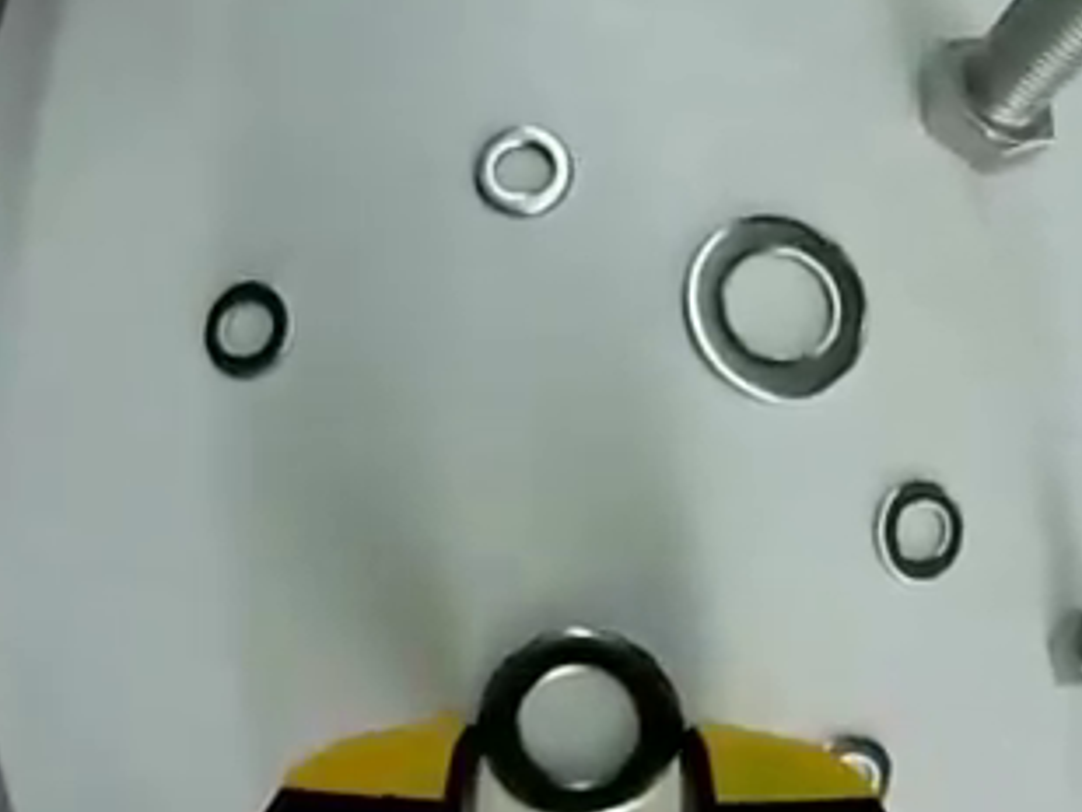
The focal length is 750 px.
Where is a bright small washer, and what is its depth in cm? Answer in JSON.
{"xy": [523, 173], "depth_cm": 13.9}
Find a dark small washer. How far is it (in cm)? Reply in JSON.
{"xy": [215, 327], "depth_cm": 13.6}
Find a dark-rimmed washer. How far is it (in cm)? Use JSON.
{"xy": [576, 649], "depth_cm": 12.4}
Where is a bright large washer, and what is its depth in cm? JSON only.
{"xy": [712, 309], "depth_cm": 13.3}
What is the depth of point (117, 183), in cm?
14.3
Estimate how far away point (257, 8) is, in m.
0.150
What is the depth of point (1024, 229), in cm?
13.5
